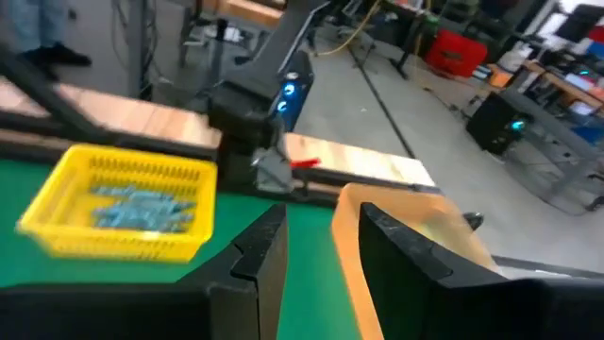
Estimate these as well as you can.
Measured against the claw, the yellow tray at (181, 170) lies left.
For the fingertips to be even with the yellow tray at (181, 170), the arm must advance 0.243 meters.
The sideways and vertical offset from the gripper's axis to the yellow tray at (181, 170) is 0.151 meters left and 0.075 meters down.
